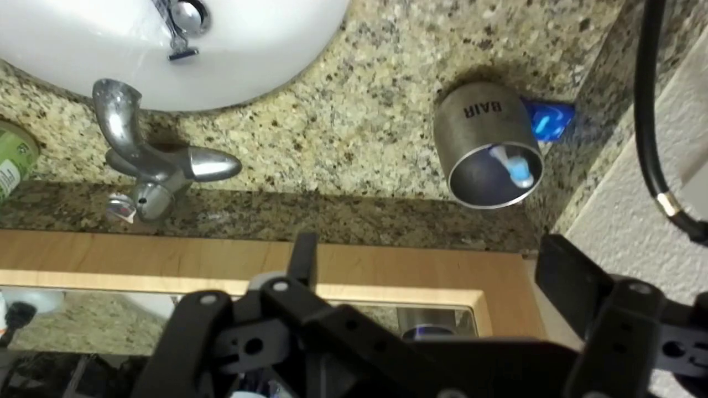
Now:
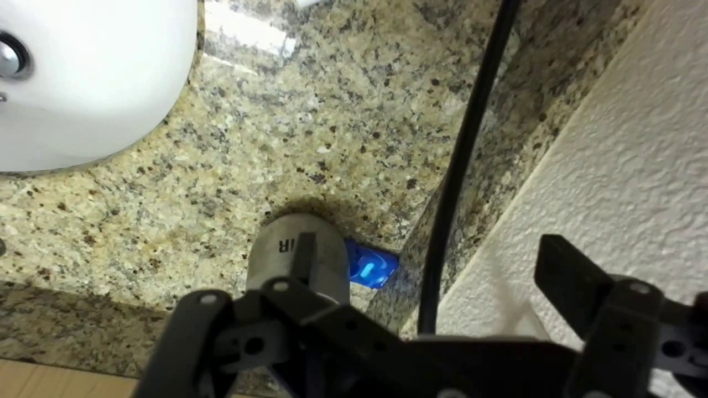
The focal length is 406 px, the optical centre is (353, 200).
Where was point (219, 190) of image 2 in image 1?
[394, 79]
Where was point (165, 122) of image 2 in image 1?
[342, 29]
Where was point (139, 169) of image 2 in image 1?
[327, 77]
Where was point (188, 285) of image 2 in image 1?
[377, 170]
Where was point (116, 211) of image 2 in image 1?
[314, 118]
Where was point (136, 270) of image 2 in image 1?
[335, 165]
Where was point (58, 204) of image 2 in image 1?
[272, 122]
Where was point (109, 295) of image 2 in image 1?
[318, 189]
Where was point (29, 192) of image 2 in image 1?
[250, 117]
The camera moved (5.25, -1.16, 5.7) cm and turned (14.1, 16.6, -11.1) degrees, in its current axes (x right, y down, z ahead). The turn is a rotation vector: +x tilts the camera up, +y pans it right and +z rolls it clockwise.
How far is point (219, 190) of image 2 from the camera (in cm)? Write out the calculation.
Match in image 1: (394, 79)
Lens distortion: small
Without the rotation = (394, 79) rotated by (-14.1, -16.6, 11.1) degrees = (289, 180)
Parallax in x = 289 - 219 = 70 px
Pixels from centre = 289 - 353 = -64 px
Depth = (focal length * move right - pixels from centre * move ahead) / parallax = (406 * 5.25 - (-64) * 5.7) / 70 = (2131.5 - (-364.8)) / 70 = 2496.3 / 70 = 35.7 cm
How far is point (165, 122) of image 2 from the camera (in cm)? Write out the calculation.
Match in image 1: (342, 29)
Lens distortion: small
Without the rotation = (342, 29) rotated by (-14.1, -16.6, 11.1) degrees = (249, 123)
Parallax in x = 249 - 165 = 84 px
Pixels from centre = 249 - 353 = -104 px
Depth = (focal length * move right - pixels from centre * move ahead) / parallax = (406 * 5.25 - (-104) * 5.7) / 84 = (2131.5 - (-592.8)) / 84 = 2724.3 / 84 = 32.4 cm
